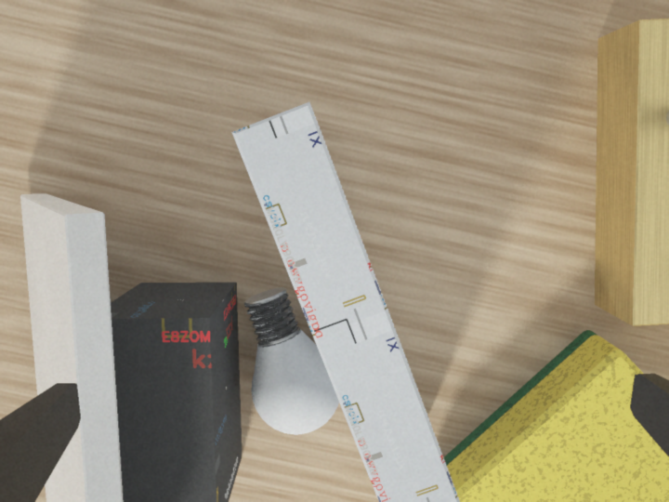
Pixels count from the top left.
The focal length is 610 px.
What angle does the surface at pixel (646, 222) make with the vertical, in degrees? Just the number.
90
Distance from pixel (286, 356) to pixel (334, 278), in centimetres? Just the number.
6.6
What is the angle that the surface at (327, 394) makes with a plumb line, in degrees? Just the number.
44
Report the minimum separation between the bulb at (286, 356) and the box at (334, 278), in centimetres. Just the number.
0.4
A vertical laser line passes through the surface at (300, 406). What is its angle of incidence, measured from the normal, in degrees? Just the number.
8
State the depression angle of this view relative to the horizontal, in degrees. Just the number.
81
